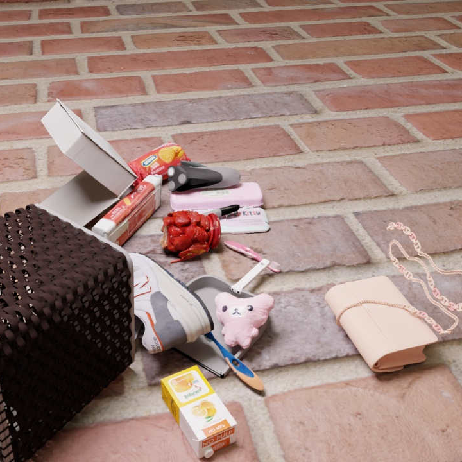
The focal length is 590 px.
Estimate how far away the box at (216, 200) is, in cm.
125.4
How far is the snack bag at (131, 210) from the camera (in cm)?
119.4
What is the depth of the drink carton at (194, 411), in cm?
82.3
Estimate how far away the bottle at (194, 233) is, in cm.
113.6
